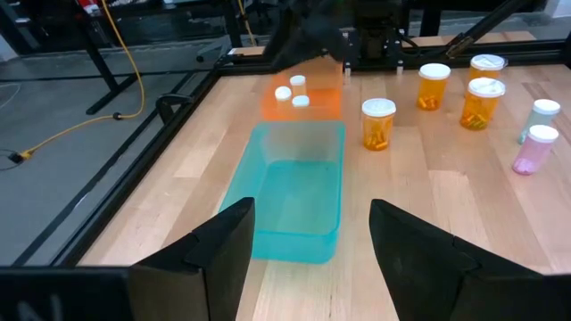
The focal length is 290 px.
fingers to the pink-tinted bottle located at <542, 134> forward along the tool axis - 8.9 inches
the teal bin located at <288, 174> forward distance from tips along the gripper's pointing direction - 11.7 inches
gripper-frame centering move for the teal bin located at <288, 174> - left 0.4 inches; down 4.1 inches
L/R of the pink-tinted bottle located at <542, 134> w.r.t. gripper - right
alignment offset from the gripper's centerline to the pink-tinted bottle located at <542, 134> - right 11.1 inches; down 1.0 inches
